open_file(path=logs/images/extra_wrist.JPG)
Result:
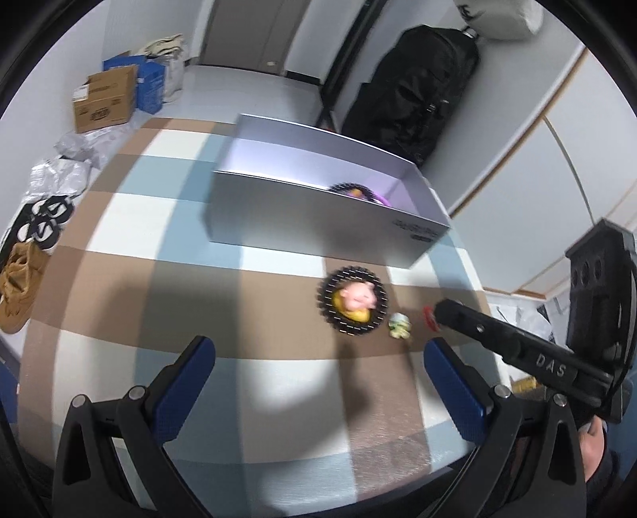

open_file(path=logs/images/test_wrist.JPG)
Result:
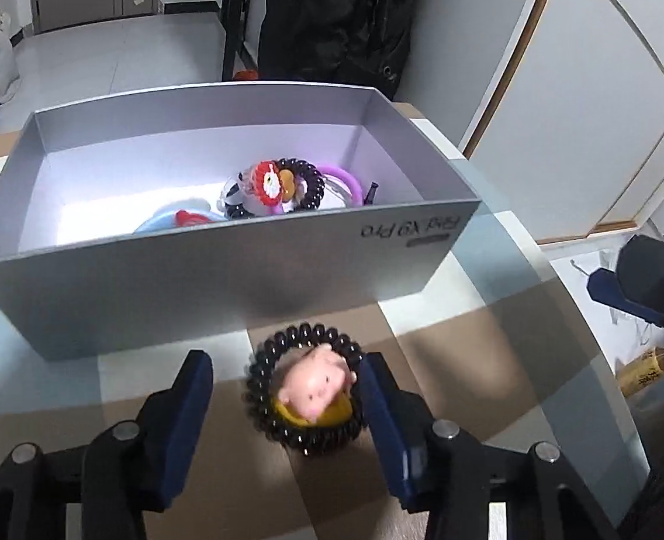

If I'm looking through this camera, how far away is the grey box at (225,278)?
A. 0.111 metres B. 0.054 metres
A.
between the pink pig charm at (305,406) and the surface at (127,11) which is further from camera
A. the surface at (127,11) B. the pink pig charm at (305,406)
A.
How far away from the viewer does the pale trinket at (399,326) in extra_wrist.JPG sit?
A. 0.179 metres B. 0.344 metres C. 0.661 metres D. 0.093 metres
A.
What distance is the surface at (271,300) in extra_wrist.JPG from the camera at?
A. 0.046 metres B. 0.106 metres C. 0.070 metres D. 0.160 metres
D.
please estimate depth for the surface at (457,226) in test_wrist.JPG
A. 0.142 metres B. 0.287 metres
A.
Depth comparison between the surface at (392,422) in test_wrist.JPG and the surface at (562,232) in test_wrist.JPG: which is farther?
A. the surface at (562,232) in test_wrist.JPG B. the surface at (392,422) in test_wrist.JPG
A.
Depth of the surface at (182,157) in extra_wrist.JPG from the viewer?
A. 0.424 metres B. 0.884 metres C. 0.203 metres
C.
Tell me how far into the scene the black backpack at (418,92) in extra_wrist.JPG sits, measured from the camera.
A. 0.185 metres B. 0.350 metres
B.
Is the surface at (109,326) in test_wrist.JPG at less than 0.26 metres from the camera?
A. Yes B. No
A.
